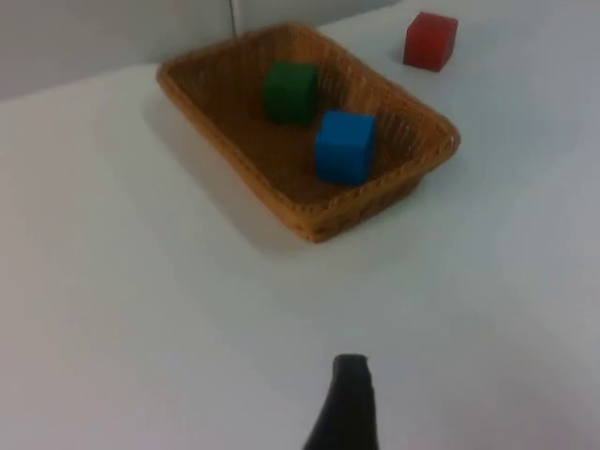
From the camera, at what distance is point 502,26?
0.792m

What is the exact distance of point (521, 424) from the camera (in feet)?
1.348

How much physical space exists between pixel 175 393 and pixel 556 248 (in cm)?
35.1

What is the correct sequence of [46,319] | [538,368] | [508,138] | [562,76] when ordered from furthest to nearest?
1. [562,76]
2. [508,138]
3. [46,319]
4. [538,368]

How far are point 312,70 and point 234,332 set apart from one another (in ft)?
0.988

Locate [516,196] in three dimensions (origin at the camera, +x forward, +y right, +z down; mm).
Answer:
(567, 208, -39)

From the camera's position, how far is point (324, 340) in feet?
1.502

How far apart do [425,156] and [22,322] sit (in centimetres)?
36.5

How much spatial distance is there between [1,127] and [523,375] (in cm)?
59.3

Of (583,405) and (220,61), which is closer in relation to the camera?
(583,405)

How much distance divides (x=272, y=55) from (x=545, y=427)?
19.18 inches

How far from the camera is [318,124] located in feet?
2.081

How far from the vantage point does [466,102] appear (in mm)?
674

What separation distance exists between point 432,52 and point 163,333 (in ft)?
1.525

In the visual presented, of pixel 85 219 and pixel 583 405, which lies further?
pixel 85 219

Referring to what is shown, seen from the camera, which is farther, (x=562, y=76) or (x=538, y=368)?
(x=562, y=76)

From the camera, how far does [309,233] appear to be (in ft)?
1.670

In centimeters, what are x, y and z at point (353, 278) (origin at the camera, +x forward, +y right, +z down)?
(50.0, 4.3, 3.8)

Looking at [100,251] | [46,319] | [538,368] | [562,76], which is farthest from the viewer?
[562,76]

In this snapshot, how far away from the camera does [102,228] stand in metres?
0.543

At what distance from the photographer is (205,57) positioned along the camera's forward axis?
2.095 ft

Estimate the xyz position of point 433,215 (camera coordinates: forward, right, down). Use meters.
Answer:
(0.552, 0.124, -0.020)

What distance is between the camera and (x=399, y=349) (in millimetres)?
453
